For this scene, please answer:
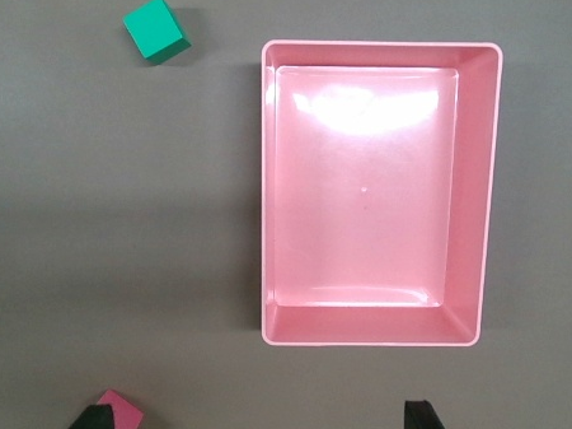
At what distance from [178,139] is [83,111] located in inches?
4.70

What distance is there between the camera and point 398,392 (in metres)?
0.65

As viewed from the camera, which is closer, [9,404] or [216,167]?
[216,167]

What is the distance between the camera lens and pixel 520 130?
596 millimetres

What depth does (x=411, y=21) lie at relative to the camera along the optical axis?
1.894ft

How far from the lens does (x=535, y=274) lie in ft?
2.05

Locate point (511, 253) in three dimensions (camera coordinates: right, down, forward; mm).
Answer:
(288, 51, 621)

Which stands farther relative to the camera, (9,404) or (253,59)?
(9,404)

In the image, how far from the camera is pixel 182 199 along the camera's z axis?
61.6 cm

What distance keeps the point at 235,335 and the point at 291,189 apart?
0.21m

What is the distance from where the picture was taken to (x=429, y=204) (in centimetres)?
61.0

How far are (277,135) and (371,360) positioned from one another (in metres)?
0.32

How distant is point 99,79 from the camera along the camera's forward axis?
593 mm

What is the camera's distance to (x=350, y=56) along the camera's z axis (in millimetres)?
542

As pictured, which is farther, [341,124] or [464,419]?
[464,419]

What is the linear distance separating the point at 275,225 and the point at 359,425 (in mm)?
301

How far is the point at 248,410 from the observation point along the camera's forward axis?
661mm

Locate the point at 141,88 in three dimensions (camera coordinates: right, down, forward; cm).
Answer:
(-17.3, -15.0, 59.4)

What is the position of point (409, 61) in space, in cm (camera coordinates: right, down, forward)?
(13.9, -17.1, 55.6)

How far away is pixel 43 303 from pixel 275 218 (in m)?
0.32

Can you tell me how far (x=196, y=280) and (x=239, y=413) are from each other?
195mm
